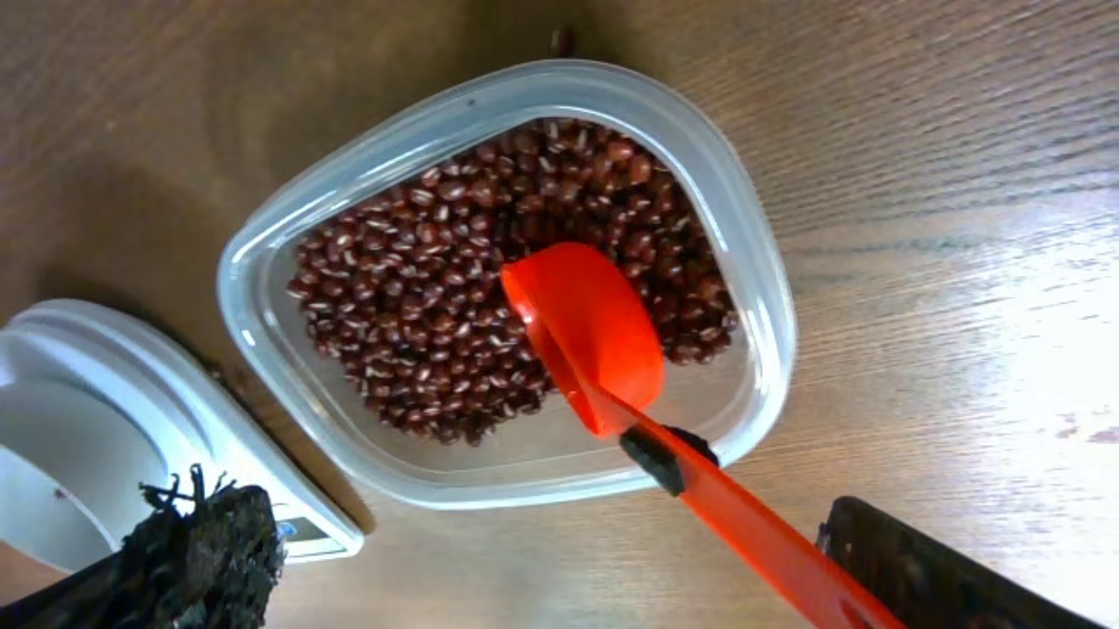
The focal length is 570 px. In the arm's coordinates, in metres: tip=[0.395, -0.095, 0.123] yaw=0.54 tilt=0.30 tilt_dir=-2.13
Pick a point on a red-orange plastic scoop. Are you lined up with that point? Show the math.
Red-orange plastic scoop: at (572, 297)
Where the gripper would land: (628, 298)
Offset right in the picture: about -0.014 m
Offset up in the picture: about 0.002 m
Picture right, in the arm's axes = (cos(yaw), sin(yaw)) = (cos(0.54), sin(0.54)) = (0.858, 0.514)
Picture up, in the arm's axes = (-sin(yaw), cos(yaw)) = (-0.514, 0.858)
Move = offset right * picture right + offset up * picture up = -0.014 * (0.858, 0.514) + 0.002 * (-0.514, 0.858) = (-0.013, -0.005) m
Goal = tip + move = (0.395, -0.095) + (-0.013, -0.005) = (0.382, -0.100) m
Distance to move = sqrt((-0.013)^2 + (-0.005)^2) = 0.014 m
Lined up (within 0.02 m)? 0.014 < 0.02, so yes
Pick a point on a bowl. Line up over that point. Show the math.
Bowl: at (542, 462)
Where the gripper would land: (628, 298)
Offset right in the picture: about -0.022 m
Offset up in the picture: about -0.059 m
Picture right, in the arm's axes = (cos(yaw), sin(yaw)) = (cos(0.54), sin(0.54)) = (0.858, 0.514)
Picture up, in the arm's axes = (-sin(yaw), cos(yaw)) = (-0.514, 0.858)
Move = offset right * picture right + offset up * picture up = -0.022 * (0.858, 0.514) + (-0.059) * (-0.514, 0.858) = (0.011, -0.062) m
Goal = tip + move = (0.395, -0.095) + (0.011, -0.062) = (0.406, -0.157) m
Distance to move = sqrt(0.011^2 + (-0.062)^2) = 0.063 m
Lined up to begin with (within 0.02 m)? 0.063 >= 0.02, so no
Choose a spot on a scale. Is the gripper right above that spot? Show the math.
Scale: at (76, 346)
Where the gripper would land: (628, 298)
Offset right in the picture: about -0.277 m
Offset up in the picture: about -0.086 m
Picture right, in the arm's axes = (cos(yaw), sin(yaw)) = (cos(0.54), sin(0.54)) = (0.858, 0.514)
Picture up, in the arm's axes = (-sin(yaw), cos(yaw)) = (-0.514, 0.858)
Move = offset right * picture right + offset up * picture up = -0.277 * (0.858, 0.514) + (-0.086) * (-0.514, 0.858) = (-0.193, -0.216) m
Goal = tip + move = (0.395, -0.095) + (-0.193, -0.216) = (0.202, -0.311) m
Distance to move = sqrt((-0.193)^2 + (-0.216)^2) = 0.290 m
Lined up (within 0.02 m)? 0.290 >= 0.02, so no
